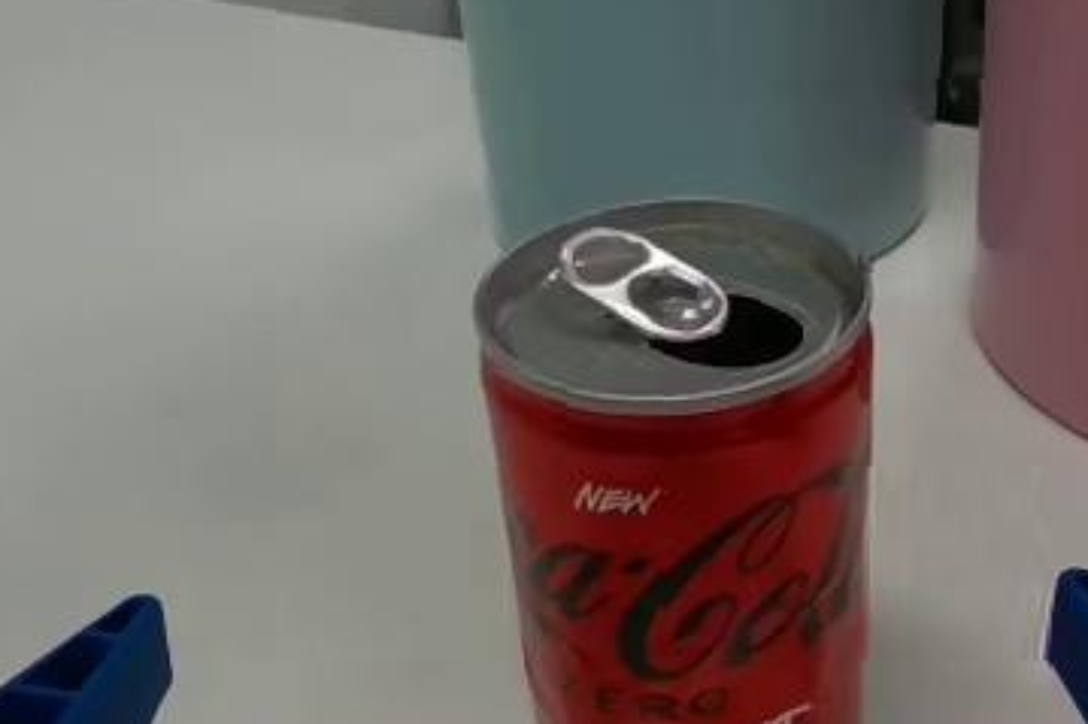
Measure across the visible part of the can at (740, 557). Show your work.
Real size ≈ 4.8 cm
Opposite edges: (517, 570), (865, 551)
Apparent size = √((865 - 517)² + (570 - 551)²) = 349 px
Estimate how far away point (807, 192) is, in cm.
34.1
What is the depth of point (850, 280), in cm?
15.6
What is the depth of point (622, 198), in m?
0.345
